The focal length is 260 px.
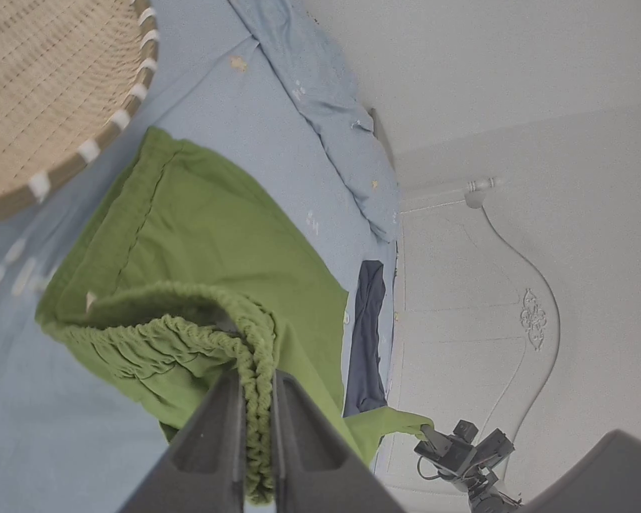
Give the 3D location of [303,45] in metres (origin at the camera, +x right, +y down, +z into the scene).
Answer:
(-0.013, -0.434, 0.443)

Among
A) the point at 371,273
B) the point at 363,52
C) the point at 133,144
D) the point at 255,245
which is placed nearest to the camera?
the point at 133,144

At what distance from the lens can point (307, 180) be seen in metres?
0.49

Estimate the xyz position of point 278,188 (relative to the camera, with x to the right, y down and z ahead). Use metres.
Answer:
(-0.063, -0.105, 0.391)

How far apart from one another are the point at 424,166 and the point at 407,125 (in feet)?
0.93

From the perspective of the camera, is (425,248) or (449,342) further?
(425,248)

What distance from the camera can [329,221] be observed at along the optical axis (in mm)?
566

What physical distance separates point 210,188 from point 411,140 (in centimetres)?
175.1

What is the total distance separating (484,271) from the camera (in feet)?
3.43

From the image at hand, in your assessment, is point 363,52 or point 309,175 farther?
point 363,52

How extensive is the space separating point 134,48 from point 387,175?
2.858ft

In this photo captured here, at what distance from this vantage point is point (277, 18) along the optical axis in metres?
0.39

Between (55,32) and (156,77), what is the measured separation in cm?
11.3

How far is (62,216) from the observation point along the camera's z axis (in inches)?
4.78

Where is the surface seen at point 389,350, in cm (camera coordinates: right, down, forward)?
(27.5, 36.0, 99.0)

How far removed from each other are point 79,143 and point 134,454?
0.25 metres

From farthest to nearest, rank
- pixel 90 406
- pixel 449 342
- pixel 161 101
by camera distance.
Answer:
1. pixel 449 342
2. pixel 161 101
3. pixel 90 406

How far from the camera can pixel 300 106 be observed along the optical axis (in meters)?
0.49

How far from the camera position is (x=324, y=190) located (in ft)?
1.84

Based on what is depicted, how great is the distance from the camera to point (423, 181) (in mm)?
1509

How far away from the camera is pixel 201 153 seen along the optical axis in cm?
22.1

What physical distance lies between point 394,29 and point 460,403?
1.70 metres

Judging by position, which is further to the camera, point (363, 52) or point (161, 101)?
point (363, 52)
